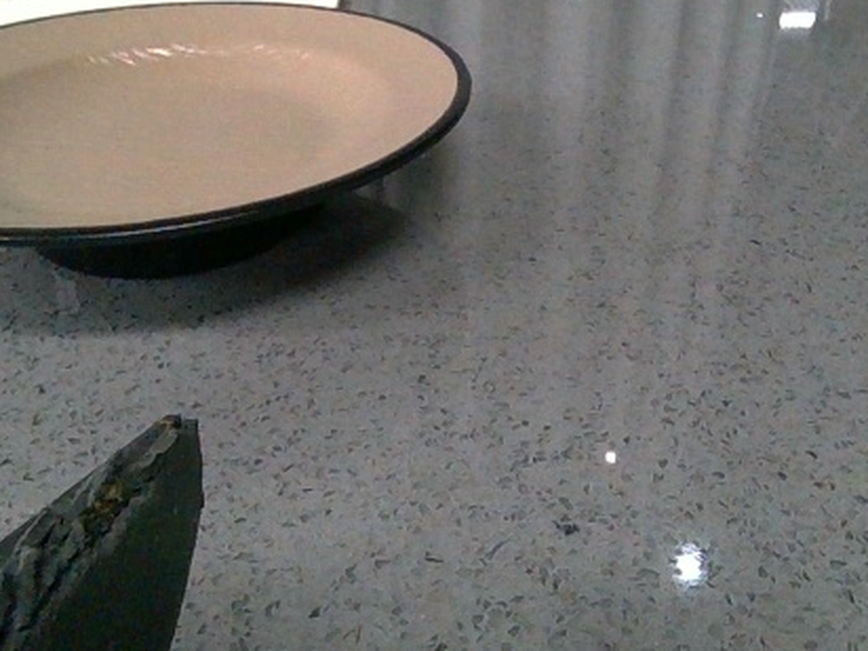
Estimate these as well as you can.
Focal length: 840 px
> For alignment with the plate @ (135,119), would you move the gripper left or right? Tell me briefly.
Should be left.
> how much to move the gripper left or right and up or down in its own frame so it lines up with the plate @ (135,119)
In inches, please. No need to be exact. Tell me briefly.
The gripper should go 6 inches left and 2 inches down.
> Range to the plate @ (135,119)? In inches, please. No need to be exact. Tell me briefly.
The plate @ (135,119) sits about 14 inches away.
